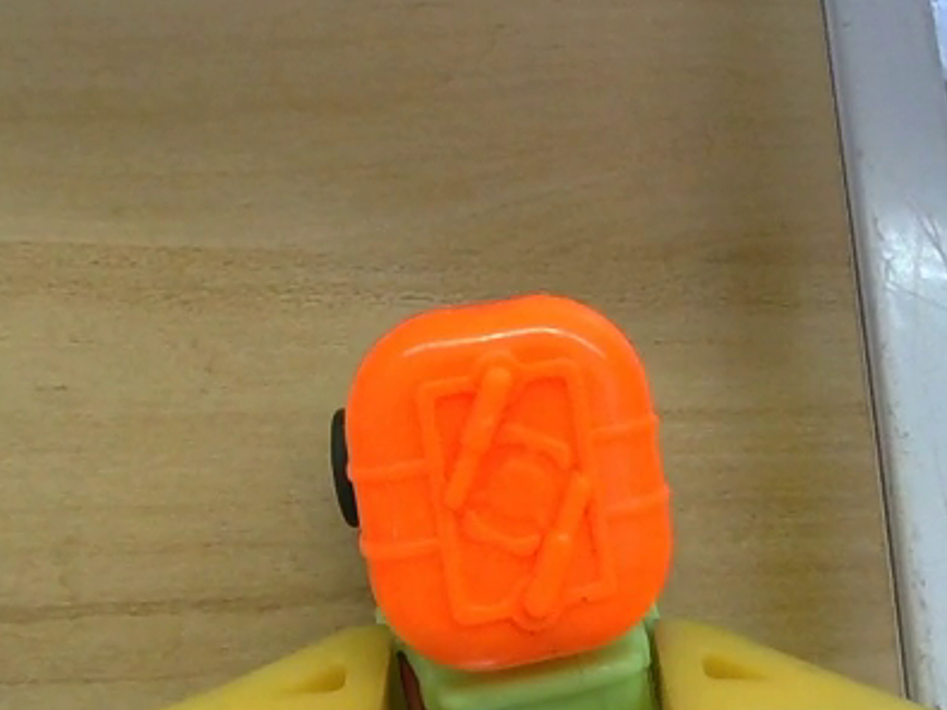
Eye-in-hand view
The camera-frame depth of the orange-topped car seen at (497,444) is 3 inches.
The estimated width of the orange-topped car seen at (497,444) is 1 inch.
